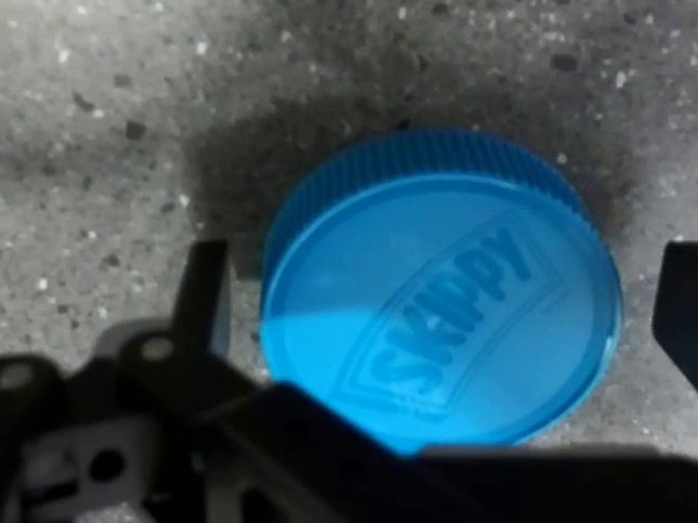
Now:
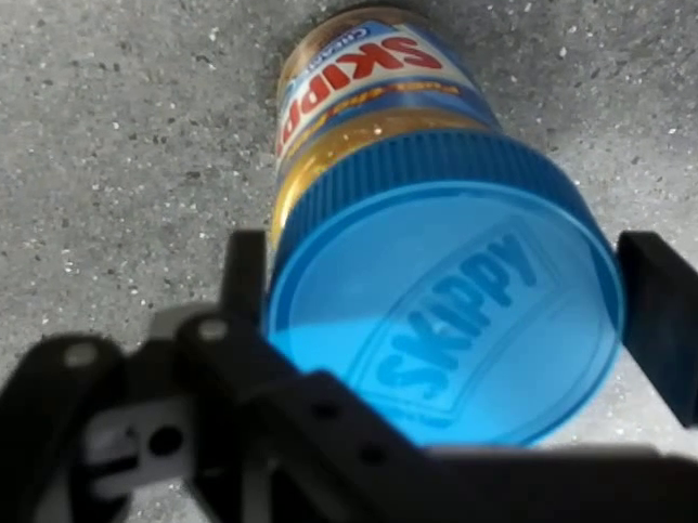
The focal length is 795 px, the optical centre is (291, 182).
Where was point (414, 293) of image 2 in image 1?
moved
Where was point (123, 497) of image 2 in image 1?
on the gripper
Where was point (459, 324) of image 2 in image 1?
moved
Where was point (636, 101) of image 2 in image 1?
out of view
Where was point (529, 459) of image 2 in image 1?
on the gripper
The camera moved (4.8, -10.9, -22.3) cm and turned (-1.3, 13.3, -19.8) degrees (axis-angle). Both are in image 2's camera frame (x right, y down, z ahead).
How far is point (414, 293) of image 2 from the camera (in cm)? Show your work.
In image 1: it moved, so can't triangulate
Depth by eye ≈ 16.4 cm
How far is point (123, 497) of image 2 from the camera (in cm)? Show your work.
In image 1: it moves with the camera, so can't triangulate
Depth by eye ≈ 11.7 cm
